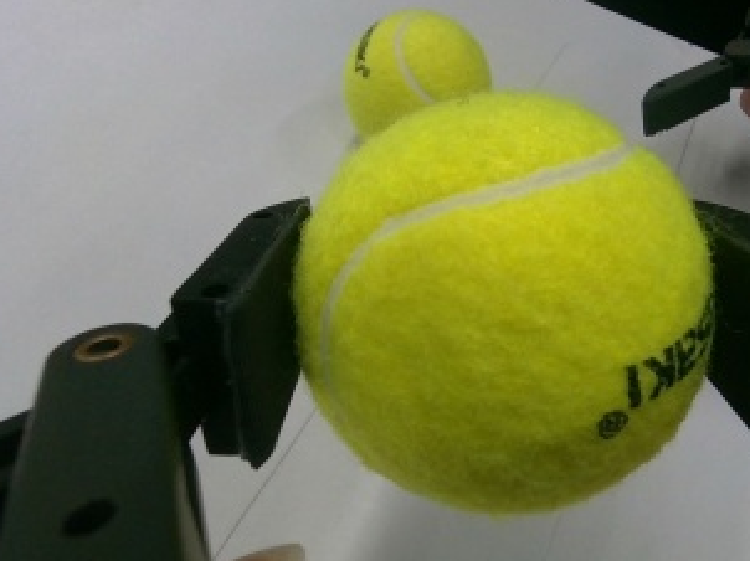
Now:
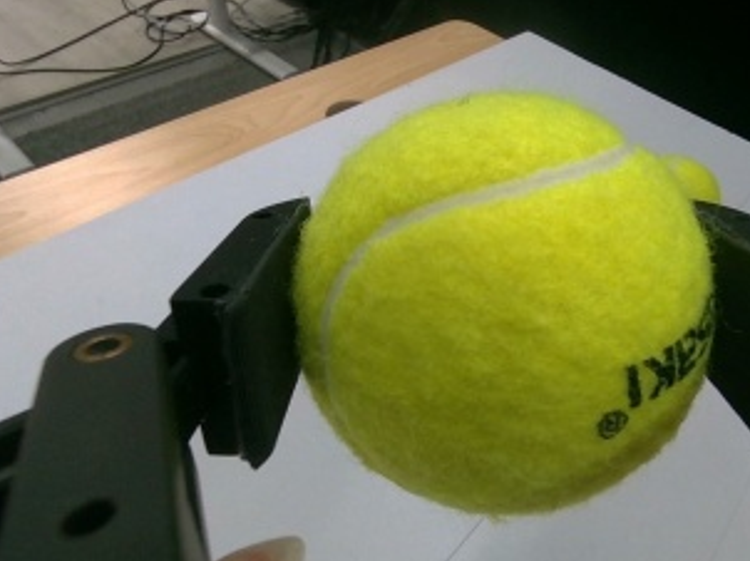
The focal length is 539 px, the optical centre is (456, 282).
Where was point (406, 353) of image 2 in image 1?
moved
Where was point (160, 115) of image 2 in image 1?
out of view
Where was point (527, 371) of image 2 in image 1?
moved
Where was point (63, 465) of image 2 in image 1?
on the gripper
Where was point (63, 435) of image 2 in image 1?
on the gripper
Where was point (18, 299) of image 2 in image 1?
out of view
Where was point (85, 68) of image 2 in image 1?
out of view
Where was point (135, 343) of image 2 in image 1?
on the gripper
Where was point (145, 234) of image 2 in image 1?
out of view
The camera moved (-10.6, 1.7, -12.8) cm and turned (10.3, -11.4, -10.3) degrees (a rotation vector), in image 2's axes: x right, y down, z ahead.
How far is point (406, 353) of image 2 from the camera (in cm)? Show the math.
Same point in image 1: it moved, so can't triangulate
Estimated depth ≈ 7.3 cm
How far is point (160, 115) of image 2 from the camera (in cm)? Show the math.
Same point in image 1: out of view, so can't triangulate
Estimated depth ≈ 155.8 cm
